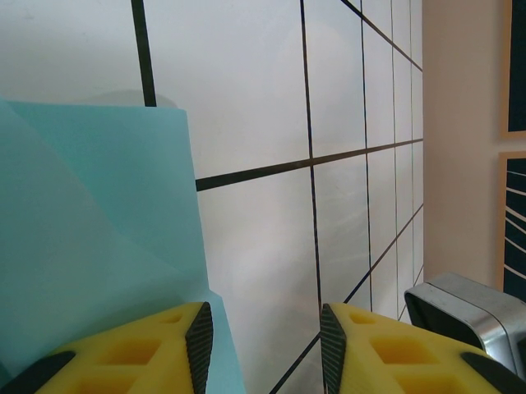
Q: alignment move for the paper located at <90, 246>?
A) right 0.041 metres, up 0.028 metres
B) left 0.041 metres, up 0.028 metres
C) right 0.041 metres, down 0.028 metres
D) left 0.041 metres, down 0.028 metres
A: B)
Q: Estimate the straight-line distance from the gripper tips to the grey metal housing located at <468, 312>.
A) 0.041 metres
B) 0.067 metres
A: B)
